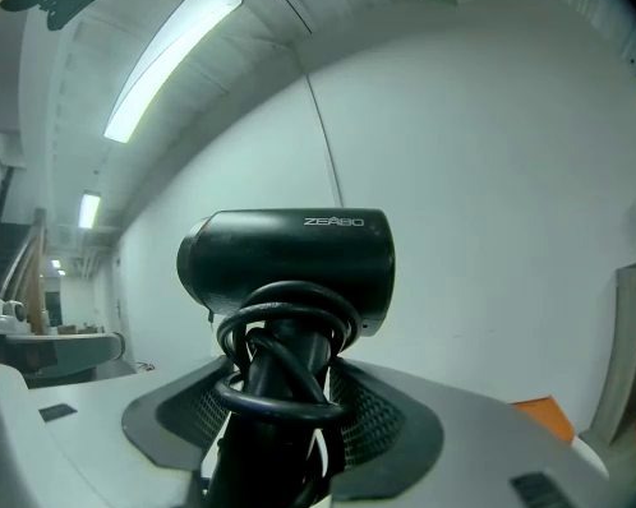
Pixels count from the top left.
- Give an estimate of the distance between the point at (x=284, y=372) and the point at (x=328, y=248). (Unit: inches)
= 2.4
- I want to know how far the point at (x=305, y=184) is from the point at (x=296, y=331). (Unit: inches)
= 30.2
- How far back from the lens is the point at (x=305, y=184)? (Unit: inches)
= 30.6
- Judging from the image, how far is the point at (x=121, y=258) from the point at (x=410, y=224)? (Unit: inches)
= 132.2
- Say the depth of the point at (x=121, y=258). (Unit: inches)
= 75.2
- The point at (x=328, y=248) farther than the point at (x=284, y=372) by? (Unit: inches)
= 1.0
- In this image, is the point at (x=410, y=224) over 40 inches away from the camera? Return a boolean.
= false
